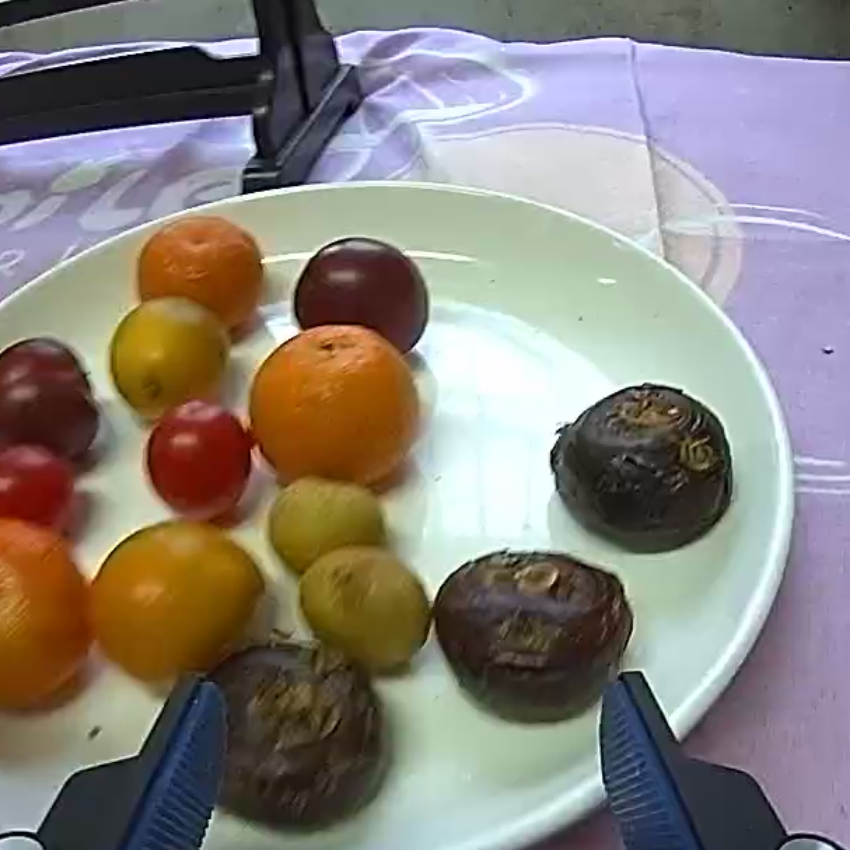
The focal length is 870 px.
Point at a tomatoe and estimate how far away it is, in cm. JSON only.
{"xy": [196, 451], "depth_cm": 21.3}
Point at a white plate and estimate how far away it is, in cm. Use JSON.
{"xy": [553, 312], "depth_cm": 27.1}
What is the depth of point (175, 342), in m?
0.239
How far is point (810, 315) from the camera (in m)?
0.267
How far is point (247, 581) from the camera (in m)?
0.182
